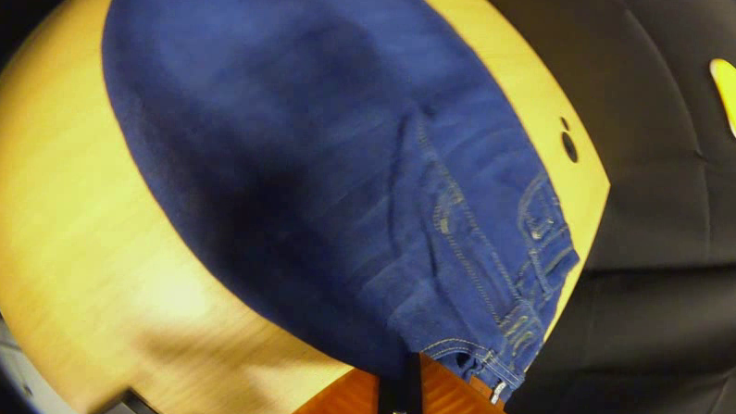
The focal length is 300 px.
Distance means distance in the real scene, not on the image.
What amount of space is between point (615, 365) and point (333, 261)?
661mm

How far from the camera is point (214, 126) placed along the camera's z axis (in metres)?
0.132

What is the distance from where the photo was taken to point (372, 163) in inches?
6.54

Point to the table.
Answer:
(83, 225)

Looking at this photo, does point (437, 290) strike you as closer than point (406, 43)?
Yes

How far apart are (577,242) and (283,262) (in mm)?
349

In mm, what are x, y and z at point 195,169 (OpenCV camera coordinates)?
(-83, -22, 124)

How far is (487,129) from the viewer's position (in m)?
0.244

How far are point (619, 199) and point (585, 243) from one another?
25.5 centimetres

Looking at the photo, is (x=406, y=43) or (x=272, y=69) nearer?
(x=272, y=69)

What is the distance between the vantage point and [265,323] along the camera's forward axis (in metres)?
0.127

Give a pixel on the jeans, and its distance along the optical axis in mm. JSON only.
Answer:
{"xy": [304, 131], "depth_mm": 153}

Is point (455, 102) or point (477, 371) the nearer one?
point (477, 371)

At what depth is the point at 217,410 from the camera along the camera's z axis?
0.337 ft

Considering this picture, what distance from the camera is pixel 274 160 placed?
0.464 feet

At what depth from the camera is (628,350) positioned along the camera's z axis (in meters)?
0.354

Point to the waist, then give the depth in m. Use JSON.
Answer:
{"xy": [511, 368], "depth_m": 0.161}

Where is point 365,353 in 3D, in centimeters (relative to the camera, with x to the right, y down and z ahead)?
(-0.3, 7.7, 12.2)

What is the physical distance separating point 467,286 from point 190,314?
0.518ft

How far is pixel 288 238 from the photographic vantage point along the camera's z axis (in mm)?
133

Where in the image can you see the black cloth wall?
(712, 243)
